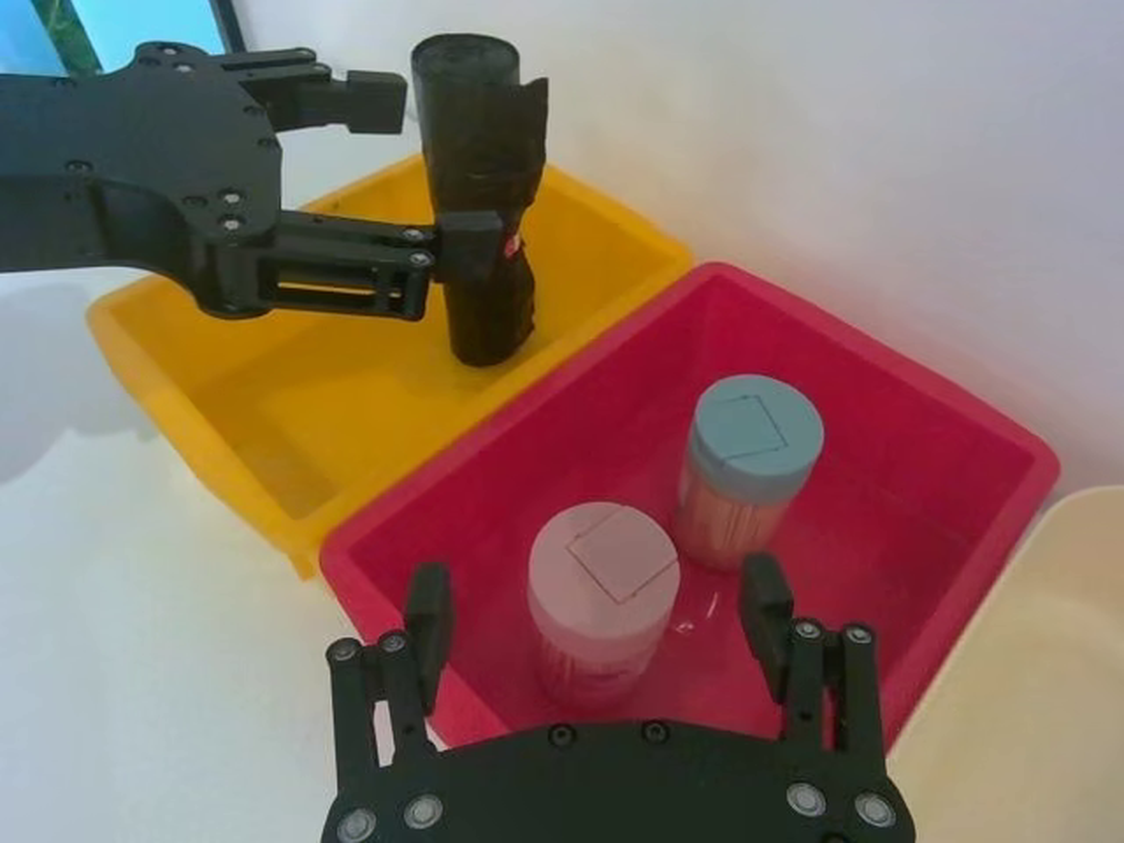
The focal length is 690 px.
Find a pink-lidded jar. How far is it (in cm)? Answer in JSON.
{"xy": [603, 568], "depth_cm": 22.8}
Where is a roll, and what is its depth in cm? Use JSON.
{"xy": [473, 123], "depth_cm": 27.2}
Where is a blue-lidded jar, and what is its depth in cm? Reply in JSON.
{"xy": [750, 441], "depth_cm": 26.3}
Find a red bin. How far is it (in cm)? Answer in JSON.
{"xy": [986, 473], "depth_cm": 30.2}
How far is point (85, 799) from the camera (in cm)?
26.7
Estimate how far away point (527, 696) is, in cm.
28.5
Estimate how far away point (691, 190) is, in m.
0.414
